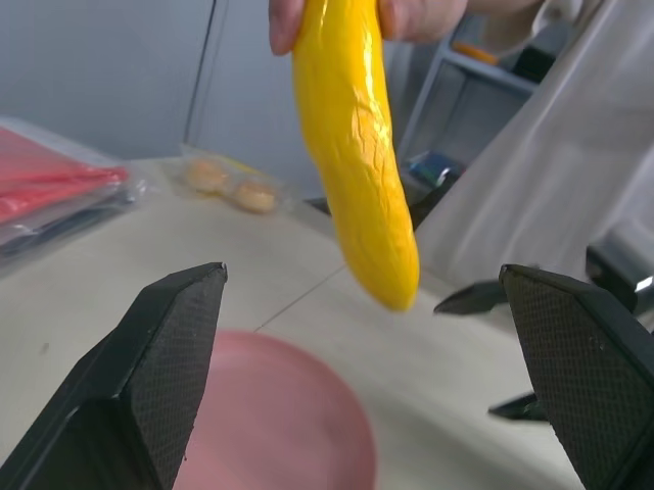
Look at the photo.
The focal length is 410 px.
depth reading for the spot at 85,219 (centimetres) ... 47.1
the spot at 578,57 distance to camera (centimetres) ... 48.9
nearer of the spot at 600,144 and the spot at 593,326 ... spot at 593,326
the spot at 145,181 depth estimate (centimetres) ... 54.3
deeper object, the spot at 522,183 vs the spot at 576,336 ... spot at 522,183
